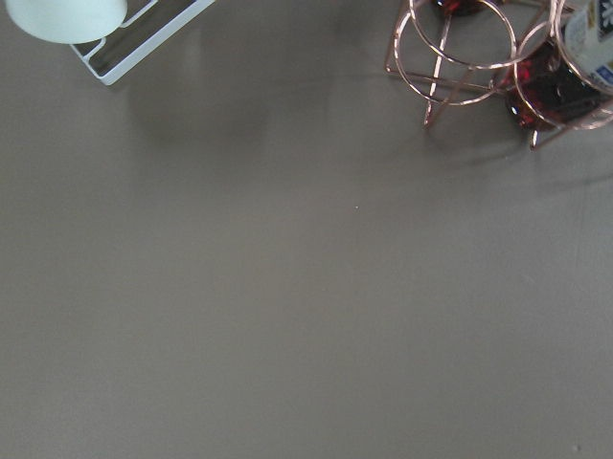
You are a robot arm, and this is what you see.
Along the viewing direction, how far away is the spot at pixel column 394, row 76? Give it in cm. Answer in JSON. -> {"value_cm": 38.1}
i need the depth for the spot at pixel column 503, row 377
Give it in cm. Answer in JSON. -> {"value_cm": 35.3}
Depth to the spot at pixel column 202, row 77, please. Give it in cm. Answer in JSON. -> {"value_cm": 38.9}
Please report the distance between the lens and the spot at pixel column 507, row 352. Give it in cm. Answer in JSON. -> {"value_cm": 35.4}
